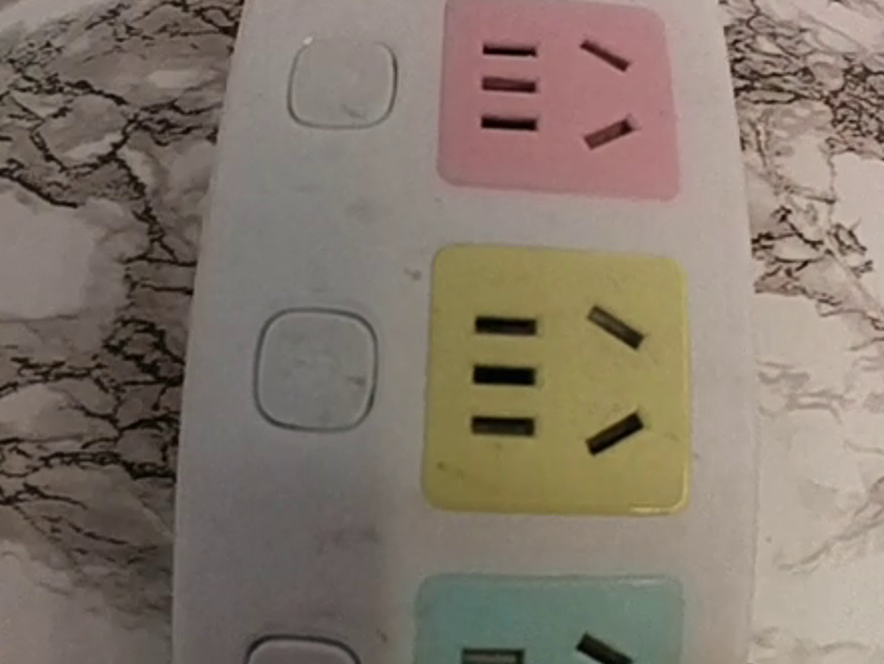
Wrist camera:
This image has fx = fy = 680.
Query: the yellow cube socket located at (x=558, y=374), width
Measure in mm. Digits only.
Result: 33
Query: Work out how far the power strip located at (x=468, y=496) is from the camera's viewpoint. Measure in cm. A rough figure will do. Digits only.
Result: 8
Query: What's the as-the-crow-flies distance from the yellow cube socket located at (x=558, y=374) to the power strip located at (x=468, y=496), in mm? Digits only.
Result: 18
